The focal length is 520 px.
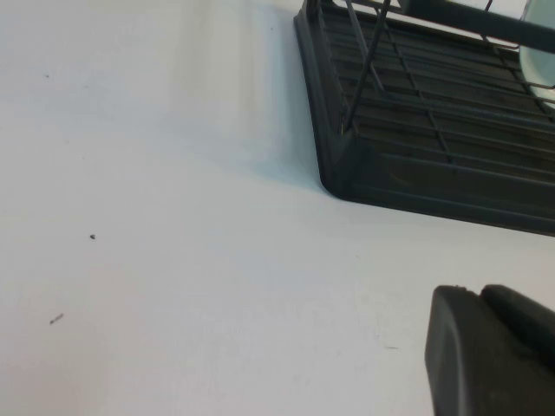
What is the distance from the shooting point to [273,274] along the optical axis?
294mm

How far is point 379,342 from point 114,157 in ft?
0.666

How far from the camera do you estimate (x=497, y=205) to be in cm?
36.6

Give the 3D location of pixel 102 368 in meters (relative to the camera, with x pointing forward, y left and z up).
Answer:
(0.232, 0.074, -0.068)

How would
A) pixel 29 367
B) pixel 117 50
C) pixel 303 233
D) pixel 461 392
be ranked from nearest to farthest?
pixel 461 392 → pixel 29 367 → pixel 303 233 → pixel 117 50

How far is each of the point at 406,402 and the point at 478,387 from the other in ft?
0.634

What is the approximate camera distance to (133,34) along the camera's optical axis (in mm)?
485

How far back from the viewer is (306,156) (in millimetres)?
390

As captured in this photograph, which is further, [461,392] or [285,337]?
[285,337]

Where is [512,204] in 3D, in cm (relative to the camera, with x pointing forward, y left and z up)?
(36.6, -16.6, 0.8)

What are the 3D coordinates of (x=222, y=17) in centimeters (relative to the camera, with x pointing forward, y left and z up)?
(56.2, 5.2, 21.0)

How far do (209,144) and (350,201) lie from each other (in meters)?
0.109

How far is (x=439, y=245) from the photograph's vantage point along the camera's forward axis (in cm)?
34.2

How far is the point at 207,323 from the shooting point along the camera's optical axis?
260 millimetres

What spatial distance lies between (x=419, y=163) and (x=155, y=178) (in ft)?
0.558

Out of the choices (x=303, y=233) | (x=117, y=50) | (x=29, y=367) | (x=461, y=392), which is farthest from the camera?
(x=117, y=50)

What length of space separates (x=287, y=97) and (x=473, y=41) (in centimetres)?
25.9

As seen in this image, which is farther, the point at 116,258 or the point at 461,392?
the point at 116,258

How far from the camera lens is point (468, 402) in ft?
0.221

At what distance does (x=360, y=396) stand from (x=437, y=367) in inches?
5.84

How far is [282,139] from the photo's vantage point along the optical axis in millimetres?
401

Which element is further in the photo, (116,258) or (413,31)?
(413,31)

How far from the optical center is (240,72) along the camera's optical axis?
18.61 inches
